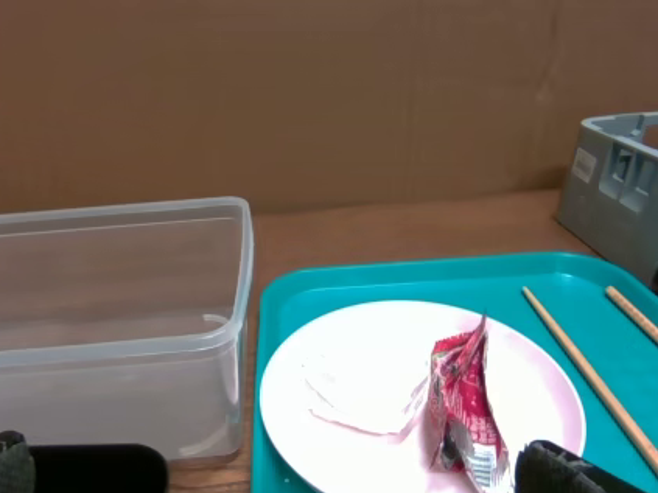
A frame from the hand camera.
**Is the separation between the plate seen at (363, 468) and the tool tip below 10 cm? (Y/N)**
N

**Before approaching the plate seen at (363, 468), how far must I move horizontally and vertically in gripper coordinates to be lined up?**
right 4.8 cm; down 14.2 cm

